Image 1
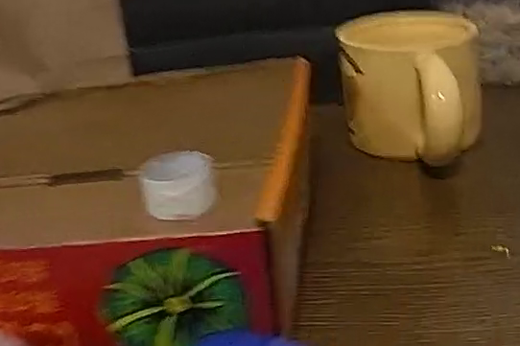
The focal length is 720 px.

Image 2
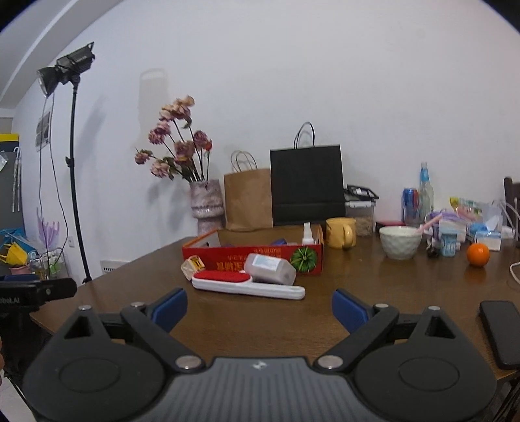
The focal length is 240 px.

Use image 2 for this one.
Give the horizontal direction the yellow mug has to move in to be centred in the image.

Left

